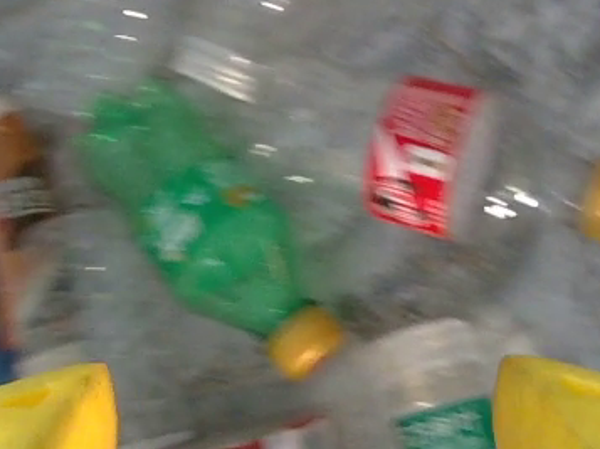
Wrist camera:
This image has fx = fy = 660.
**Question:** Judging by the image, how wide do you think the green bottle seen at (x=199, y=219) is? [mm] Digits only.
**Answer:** 53

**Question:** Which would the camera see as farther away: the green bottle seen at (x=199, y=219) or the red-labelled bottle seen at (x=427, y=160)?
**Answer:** green bottle

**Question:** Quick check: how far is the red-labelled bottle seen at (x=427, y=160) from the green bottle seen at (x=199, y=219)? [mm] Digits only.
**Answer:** 98

